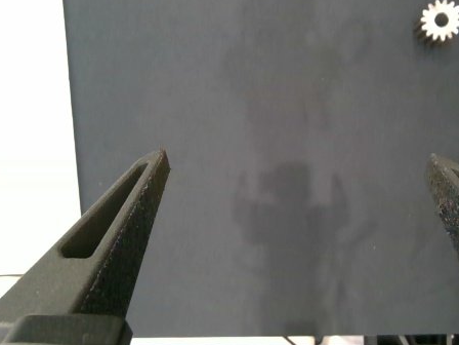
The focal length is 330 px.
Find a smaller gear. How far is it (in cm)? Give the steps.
Position in the image: (436, 28)
Opposite edges: (422, 14), (458, 30)
Apparent size = √((458 - 422)² + (30 - 14)²) = 39 px
Actual size ≈ 4.1 cm
Depth = focal length · actual size / apparent size = 330 · 4.1 / 39 = 34.7 cm
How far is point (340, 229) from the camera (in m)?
0.39
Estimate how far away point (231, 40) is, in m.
0.39
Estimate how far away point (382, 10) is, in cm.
37.6
